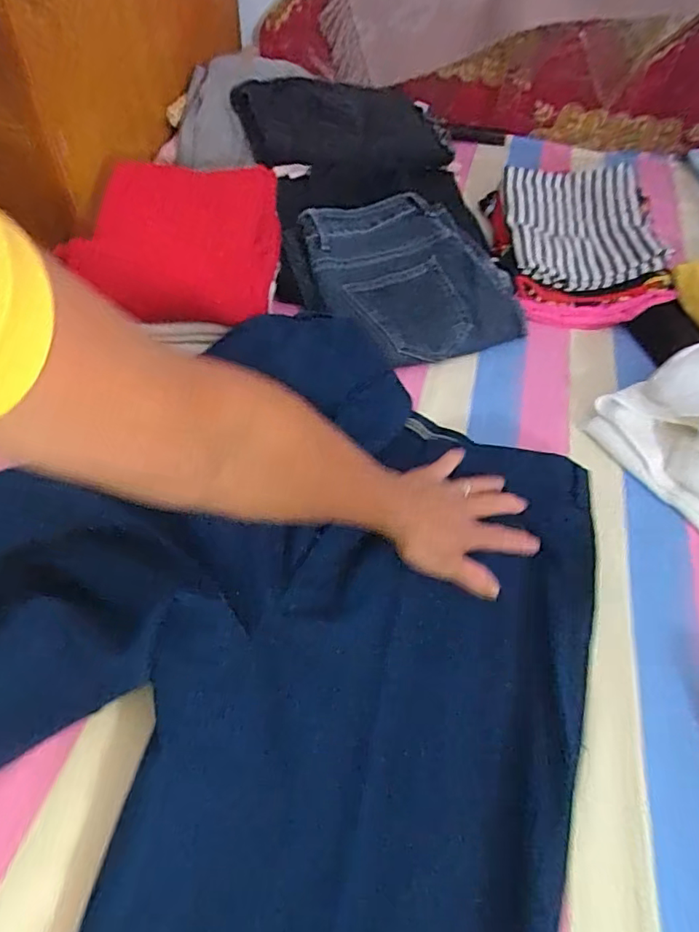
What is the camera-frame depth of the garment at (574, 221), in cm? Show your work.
Edge pixels: (511, 246), (666, 246)
Real span across the view ≈ 21.3 cm
Apparent span = 666 − 511 = 155 px
Focal length ≈ 560 px
Depth = focal length × real span ÷ apparent span = 560 × 21.3 ÷ 155 = 77.0 cm
